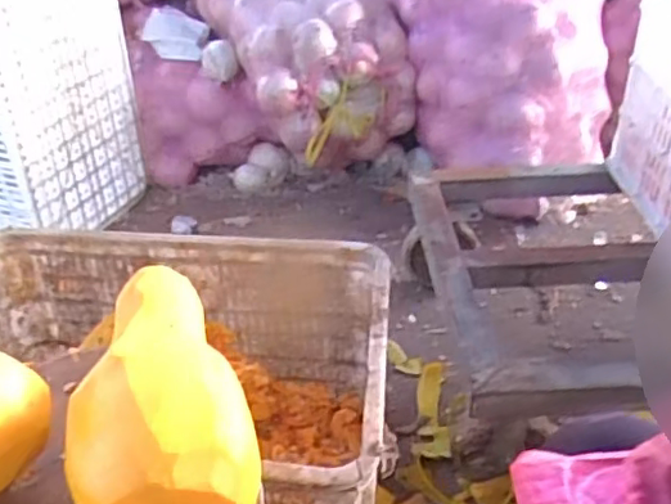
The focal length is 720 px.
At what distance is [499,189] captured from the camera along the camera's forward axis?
3.801ft

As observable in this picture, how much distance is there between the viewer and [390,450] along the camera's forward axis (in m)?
0.640

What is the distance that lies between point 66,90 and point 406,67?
2.073 feet

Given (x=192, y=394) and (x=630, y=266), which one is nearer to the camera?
(x=192, y=394)

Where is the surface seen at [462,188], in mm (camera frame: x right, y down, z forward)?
(198, -99, 1144)

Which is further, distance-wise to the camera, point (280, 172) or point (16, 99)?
point (280, 172)

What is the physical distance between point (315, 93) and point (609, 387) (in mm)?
799

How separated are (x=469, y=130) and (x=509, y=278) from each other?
1.419 ft

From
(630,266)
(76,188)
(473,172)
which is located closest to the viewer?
(630,266)

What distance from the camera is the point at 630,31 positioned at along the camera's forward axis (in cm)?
138.3

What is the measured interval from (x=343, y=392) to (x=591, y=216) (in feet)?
2.220

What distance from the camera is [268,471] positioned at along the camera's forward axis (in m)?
0.590

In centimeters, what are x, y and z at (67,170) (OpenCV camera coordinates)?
(-48.9, -14.9, 128.9)

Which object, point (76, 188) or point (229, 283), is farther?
point (76, 188)

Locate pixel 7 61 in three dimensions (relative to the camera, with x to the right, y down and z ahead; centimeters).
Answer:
(-52.1, -30.2, 112.5)

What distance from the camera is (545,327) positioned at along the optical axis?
1127 mm

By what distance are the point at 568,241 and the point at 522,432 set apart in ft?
2.132

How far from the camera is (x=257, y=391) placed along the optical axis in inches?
34.75

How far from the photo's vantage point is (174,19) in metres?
1.584

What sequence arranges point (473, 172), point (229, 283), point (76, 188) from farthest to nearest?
point (76, 188)
point (473, 172)
point (229, 283)

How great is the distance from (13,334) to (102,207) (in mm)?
487

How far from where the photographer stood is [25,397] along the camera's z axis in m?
0.489

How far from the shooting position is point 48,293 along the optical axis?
952 mm
